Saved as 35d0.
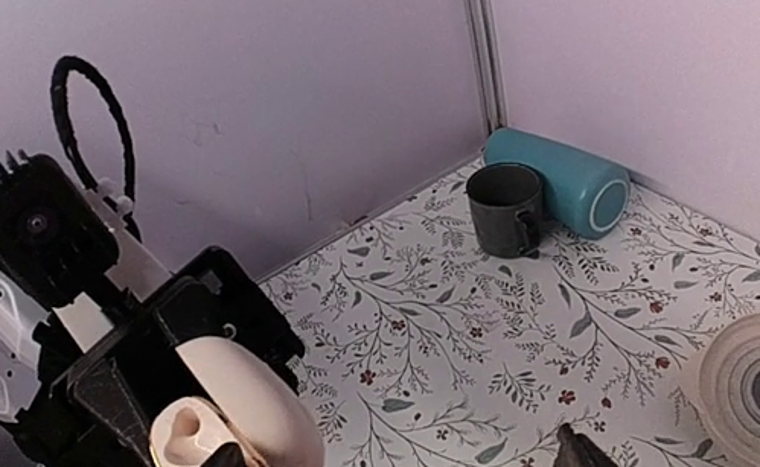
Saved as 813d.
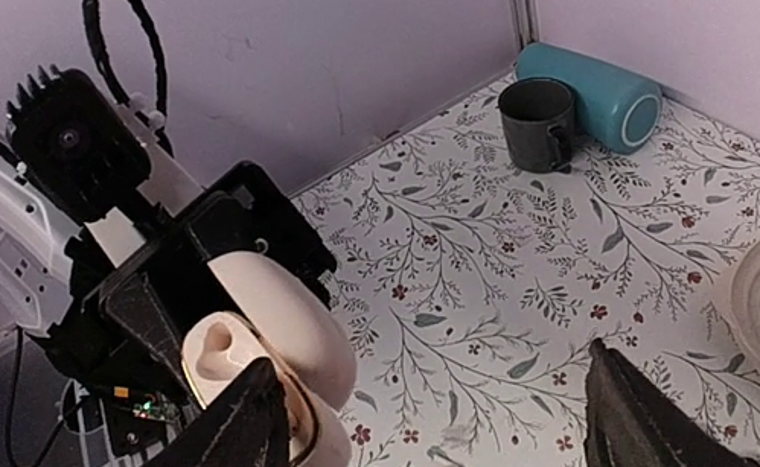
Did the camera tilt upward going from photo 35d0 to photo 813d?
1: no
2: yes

1

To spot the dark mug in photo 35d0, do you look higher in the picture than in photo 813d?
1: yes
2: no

2

